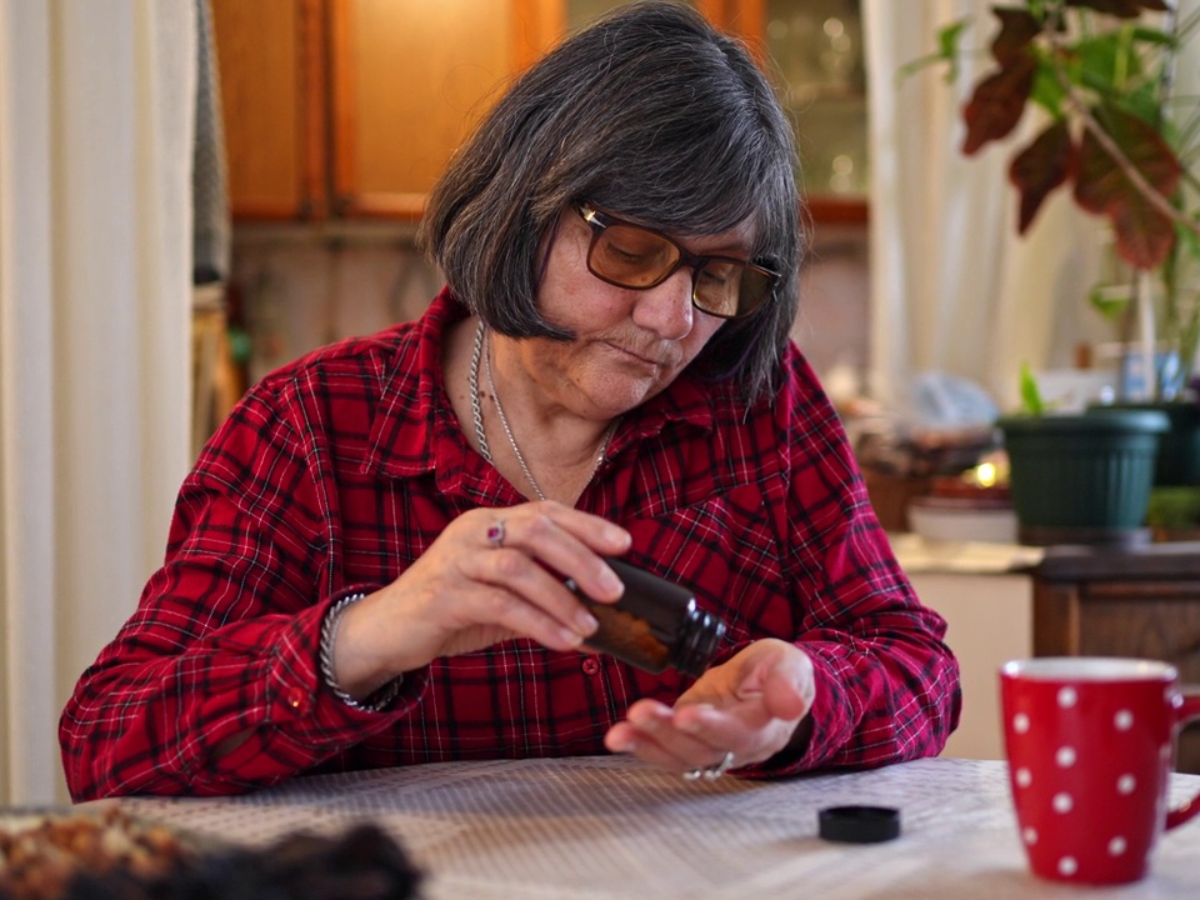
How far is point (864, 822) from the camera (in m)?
0.78
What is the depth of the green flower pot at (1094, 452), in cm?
194.4
